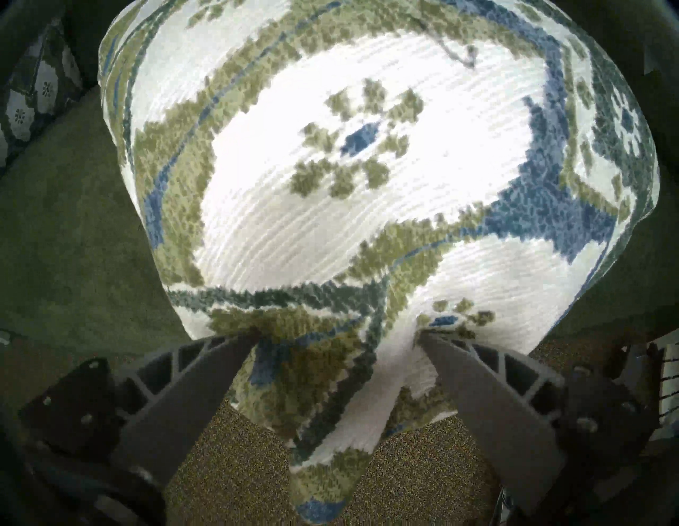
Input: Which one is closer to the lens, the surface at (427, 461) or the surface at (435, 351), in this image?
A: the surface at (435, 351)
B: the surface at (427, 461)
Output: A
Input: Depth to the surface at (376, 482), please.
A: 0.586 metres
B: 0.987 metres
C: 1.663 metres
D: 0.348 metres
Output: A
Input: I need the actual distance from the surface at (376, 482) to the surface at (126, 311), not the on-screen one.
A: 1.115 metres
B: 0.425 metres
C: 1.806 metres
D: 0.688 metres
Output: D
Input: Work out how far the surface at (138, 273) is from the camera's viewpoint.
A: 0.425 metres
B: 0.250 metres
Output: B
